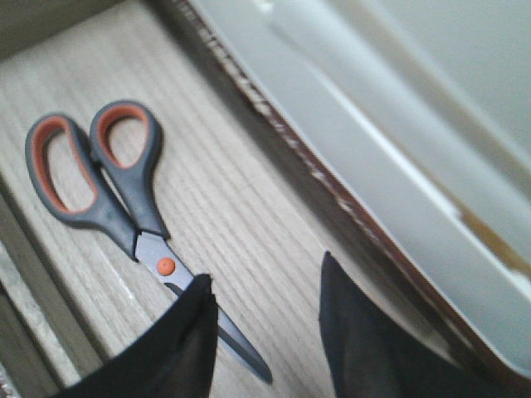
Sideways distance, fingertips to the scissors? left: 2.9 inches
Forward gap along the gripper's pointing direction between gripper tips and the scissors? 4.2 inches
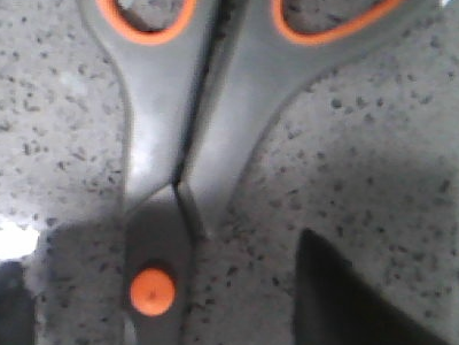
Forward gap along the gripper's pointing direction between gripper tips and the scissors? 0.8 inches
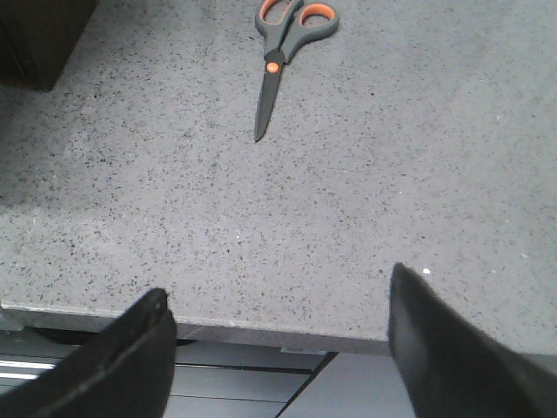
Forward gap along the gripper's pointing direction between gripper tips and the scissors? 13.2 inches
